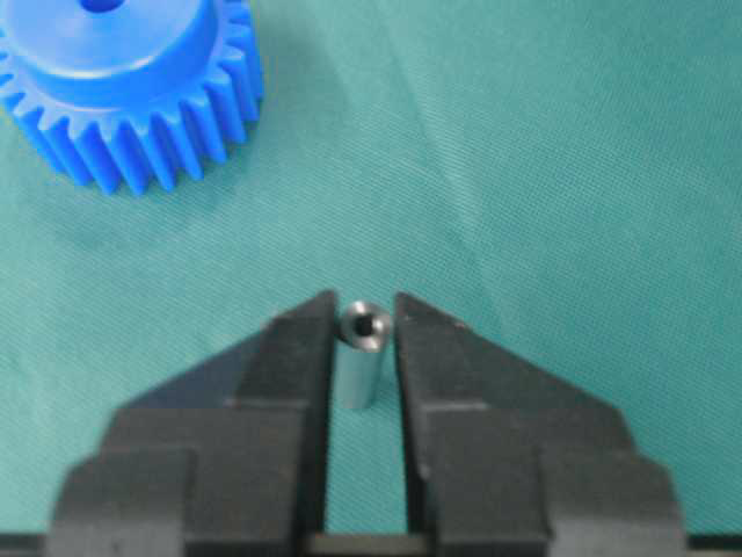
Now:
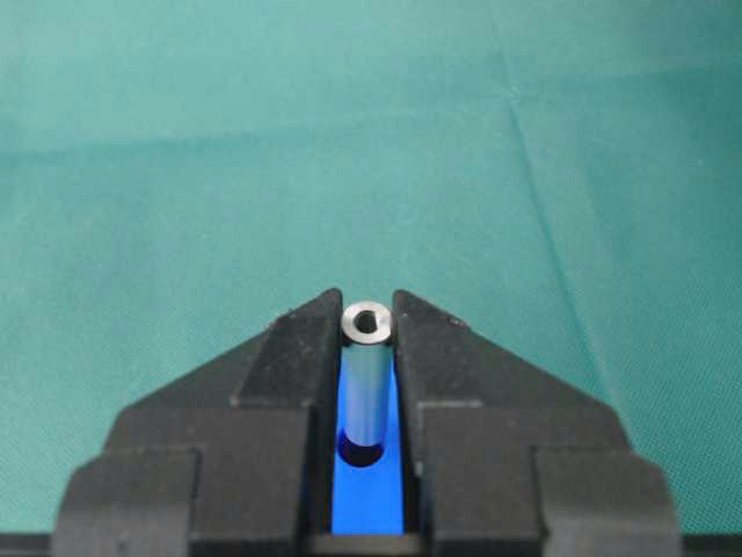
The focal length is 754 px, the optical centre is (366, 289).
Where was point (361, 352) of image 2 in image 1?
moved
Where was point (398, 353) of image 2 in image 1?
on the gripper
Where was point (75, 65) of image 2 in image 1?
out of view
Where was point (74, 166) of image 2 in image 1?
out of view
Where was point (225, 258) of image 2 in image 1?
out of view
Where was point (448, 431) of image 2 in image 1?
on the gripper
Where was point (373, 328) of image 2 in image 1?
moved
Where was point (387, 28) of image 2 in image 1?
out of view
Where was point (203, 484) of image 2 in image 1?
on the gripper
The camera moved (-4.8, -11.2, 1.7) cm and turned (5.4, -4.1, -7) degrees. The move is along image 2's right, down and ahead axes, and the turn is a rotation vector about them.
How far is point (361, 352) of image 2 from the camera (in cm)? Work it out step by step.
Match in image 1: it moved, so can't triangulate
Estimated depth ~ 14.4 cm
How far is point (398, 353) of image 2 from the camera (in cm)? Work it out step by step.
Match in image 1: it moves with the camera, so can't triangulate
Estimated depth ~ 13.1 cm
